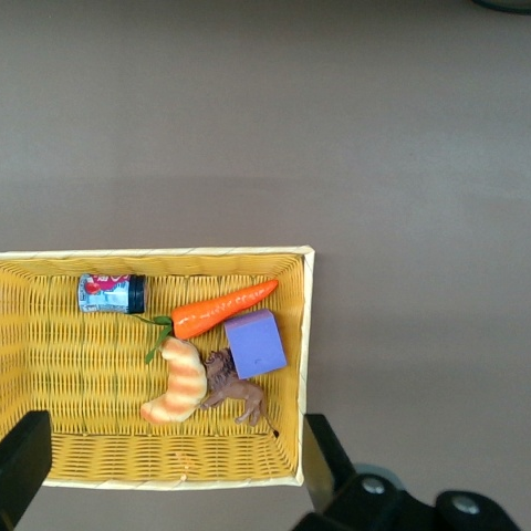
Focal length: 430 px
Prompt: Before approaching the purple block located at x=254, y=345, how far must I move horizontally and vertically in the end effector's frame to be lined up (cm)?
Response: 6.7 cm right / 7.1 cm down

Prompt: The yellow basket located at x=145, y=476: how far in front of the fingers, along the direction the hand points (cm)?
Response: roughly 33.4 cm

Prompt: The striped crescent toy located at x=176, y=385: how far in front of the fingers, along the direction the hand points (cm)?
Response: roughly 36.1 cm

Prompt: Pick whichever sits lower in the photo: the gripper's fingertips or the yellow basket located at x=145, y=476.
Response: the yellow basket located at x=145, y=476

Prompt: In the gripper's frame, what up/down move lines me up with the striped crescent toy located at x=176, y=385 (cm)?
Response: 13.1 cm down

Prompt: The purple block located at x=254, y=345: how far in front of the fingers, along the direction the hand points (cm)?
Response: roughly 33.3 cm

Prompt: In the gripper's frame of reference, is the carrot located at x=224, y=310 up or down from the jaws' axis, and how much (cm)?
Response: 3.5 cm down

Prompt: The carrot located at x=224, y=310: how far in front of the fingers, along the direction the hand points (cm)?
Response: roughly 36.2 cm

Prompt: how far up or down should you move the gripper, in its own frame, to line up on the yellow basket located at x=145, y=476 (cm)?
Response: 23.6 cm down

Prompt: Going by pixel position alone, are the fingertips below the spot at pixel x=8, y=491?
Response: nope

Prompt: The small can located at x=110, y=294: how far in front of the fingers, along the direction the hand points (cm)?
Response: roughly 34.5 cm

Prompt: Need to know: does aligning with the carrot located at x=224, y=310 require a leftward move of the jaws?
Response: nope

